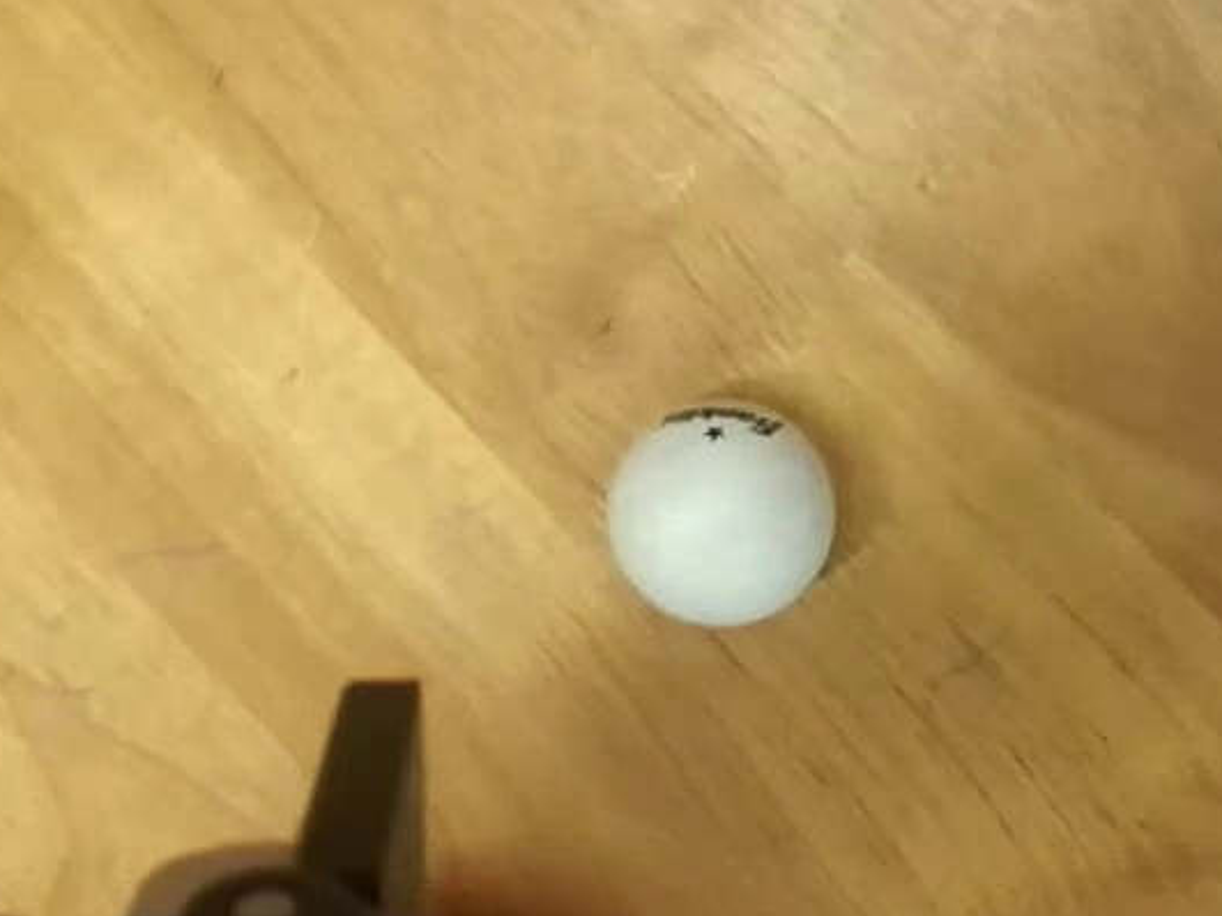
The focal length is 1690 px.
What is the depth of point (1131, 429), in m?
0.299
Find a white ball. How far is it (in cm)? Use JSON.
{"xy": [723, 482], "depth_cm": 28.2}
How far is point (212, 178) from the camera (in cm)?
32.8
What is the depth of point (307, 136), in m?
0.322
